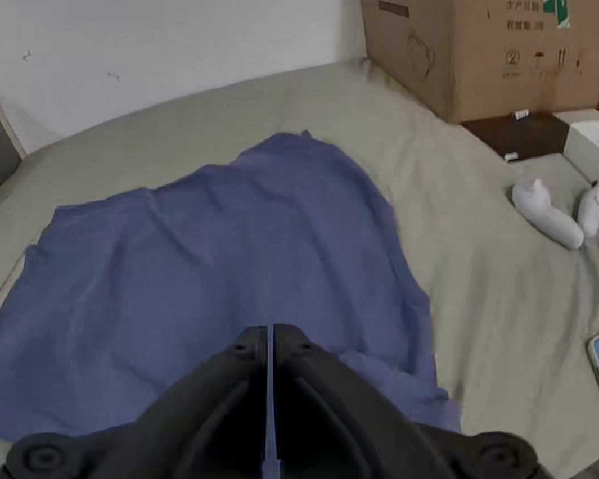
Check whether pixel (148, 100) lies at a greater depth than pixel (170, 246). Write 1 for yes and 0 for no.
Answer:
1
quick q: pixel (130, 72) farther from cam than pixel (177, 234)? Write 1 for yes and 0 for no.
Answer:
1
Please tell me the depth of pixel (87, 393) as seen from the camera. (Unit: centimeters) Round it.
Answer:
29 cm
Could you check which is nearer to the camera, pixel (480, 285) or pixel (10, 172)?
Answer:
pixel (480, 285)
Pixel (480, 285) is how far from pixel (10, 172), in centimeters? Round it.
Answer:
156 cm
